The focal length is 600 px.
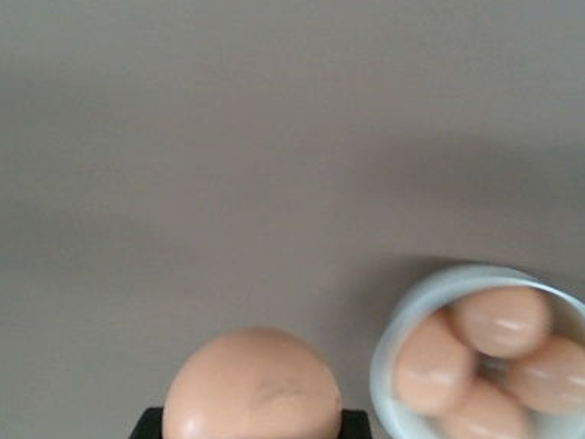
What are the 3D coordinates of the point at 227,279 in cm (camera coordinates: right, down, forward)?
(-3.8, 3.5, 34.3)

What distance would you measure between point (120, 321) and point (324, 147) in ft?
0.529

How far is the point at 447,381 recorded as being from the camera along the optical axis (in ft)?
0.976

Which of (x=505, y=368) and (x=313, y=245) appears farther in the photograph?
(x=313, y=245)

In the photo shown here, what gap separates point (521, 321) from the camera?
0.283 meters

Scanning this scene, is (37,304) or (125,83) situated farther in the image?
(37,304)

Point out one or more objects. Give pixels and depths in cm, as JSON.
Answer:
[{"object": "round white bowl", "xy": [384, 385], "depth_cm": 33.1}, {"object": "brown egg", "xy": [251, 416], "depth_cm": 13.4}]

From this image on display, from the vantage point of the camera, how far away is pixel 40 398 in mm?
380

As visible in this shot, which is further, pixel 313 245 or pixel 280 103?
pixel 313 245

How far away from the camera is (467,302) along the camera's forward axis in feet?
0.990

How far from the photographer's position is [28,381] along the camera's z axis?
0.377 metres

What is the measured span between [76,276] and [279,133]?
0.148 meters

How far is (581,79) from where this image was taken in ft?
0.962

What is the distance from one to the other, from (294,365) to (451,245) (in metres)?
0.202

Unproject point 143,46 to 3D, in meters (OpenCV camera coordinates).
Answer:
(-0.076, -0.088, 0.304)

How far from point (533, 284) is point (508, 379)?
54mm

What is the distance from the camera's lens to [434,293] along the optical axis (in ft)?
1.032

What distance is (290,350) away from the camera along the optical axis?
0.491 ft
